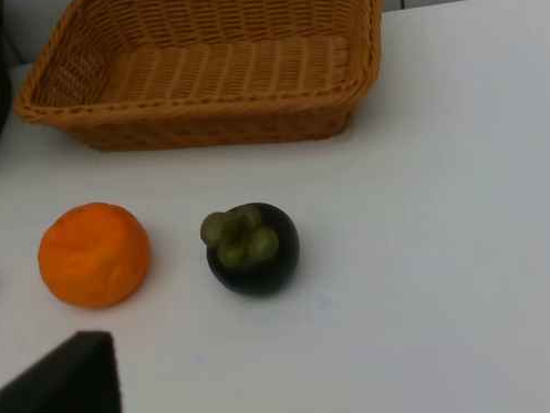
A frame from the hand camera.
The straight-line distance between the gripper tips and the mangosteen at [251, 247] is 30.6 cm.
